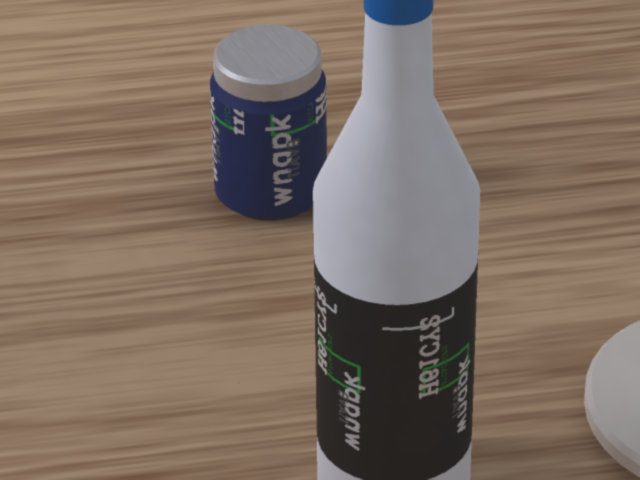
* **the jar at (268, 121) depth:** 1.38 m
* **camera depth of the spot at pixel (154, 173):** 1.46 m
* **depth reading for the spot at pixel (237, 207):** 1.42 m
* **the spot at pixel (631, 439) camera depth:** 1.25 m
* **the spot at pixel (25, 279) distance from lens:** 1.39 m
* **3D dist the jar at (268, 121) to the spot at pixel (469, 409):** 0.26 m
* **the spot at pixel (445, 447) depth value:** 1.19 m
* **the spot at pixel (353, 178) depth value:** 1.10 m
